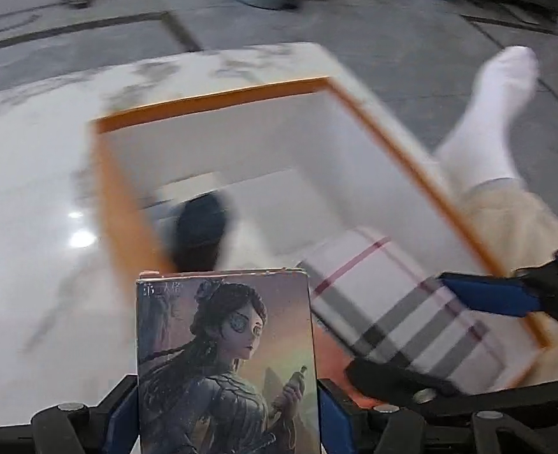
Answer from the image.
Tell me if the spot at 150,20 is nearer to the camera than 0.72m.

No.

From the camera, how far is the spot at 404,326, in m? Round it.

About 0.20m.

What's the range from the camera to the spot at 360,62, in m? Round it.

About 1.57m.

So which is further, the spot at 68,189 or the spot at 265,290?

The spot at 68,189.

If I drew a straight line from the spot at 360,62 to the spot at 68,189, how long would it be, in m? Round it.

About 1.36m.

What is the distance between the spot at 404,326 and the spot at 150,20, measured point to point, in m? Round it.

About 1.55m.

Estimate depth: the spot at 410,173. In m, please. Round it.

About 0.37m.

